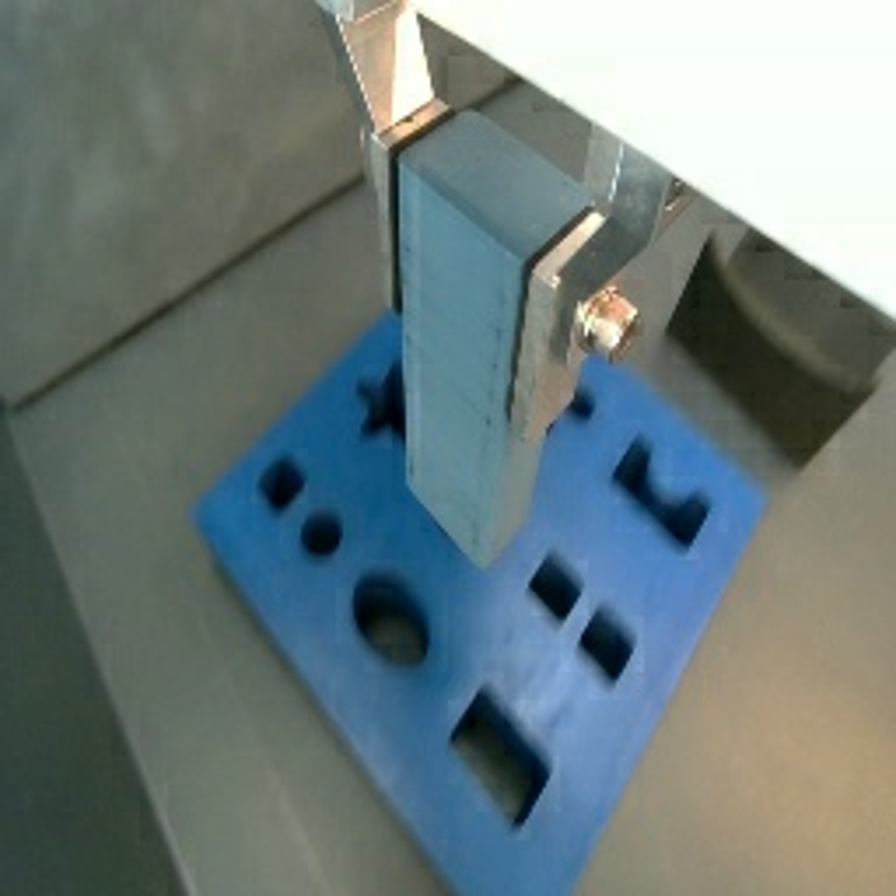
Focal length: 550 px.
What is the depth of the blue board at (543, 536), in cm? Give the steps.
Physical size: about 22.6 cm
Edges: (343, 737), (670, 411)
Size in the image = sqrt((670 - 343)^2 + (737 - 411)^2) = 462 px
Depth = focal length * physical size / size in the image = 550 * 22.6 / 462 = 26.9 cm
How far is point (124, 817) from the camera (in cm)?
25.5
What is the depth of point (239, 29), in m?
0.394
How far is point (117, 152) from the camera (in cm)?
36.8
